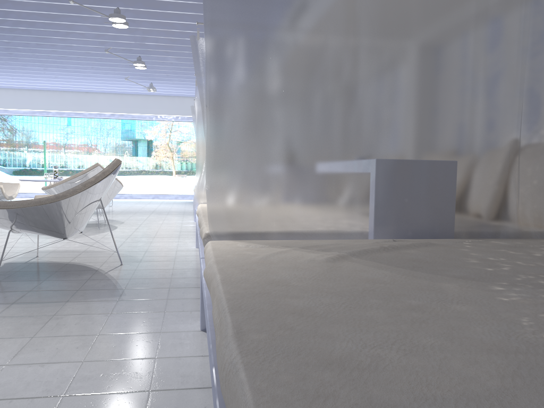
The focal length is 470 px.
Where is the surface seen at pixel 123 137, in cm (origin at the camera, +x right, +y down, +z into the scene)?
(-399, -179, 1267)

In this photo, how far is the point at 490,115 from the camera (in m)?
2.21

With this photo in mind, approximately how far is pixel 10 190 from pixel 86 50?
235cm

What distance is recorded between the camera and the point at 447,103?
7.22 ft

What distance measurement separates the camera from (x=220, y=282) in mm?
1176

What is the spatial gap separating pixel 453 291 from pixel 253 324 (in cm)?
53

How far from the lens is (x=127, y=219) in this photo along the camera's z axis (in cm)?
658

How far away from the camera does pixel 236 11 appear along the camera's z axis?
198 centimetres

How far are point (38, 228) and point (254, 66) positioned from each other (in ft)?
6.19

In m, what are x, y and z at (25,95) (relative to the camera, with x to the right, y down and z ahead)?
(-5.53, -2.42, 10.56)

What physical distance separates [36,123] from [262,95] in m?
12.0

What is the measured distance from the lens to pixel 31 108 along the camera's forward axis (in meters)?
10.6

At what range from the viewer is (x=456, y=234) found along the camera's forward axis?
2.24 meters

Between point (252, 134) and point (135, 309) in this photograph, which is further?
point (135, 309)

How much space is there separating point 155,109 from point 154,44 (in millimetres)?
4258

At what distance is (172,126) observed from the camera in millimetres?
12870

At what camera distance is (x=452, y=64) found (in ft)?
7.15

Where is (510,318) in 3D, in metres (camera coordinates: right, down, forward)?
(0.45, 0.22, 0.89)

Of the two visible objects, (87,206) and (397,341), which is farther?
(87,206)

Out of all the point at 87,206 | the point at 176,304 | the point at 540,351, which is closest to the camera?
the point at 540,351

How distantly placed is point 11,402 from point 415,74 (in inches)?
77.9

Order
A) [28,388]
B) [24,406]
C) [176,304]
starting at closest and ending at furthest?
1. [24,406]
2. [28,388]
3. [176,304]

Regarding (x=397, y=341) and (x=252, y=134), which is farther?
(x=252, y=134)
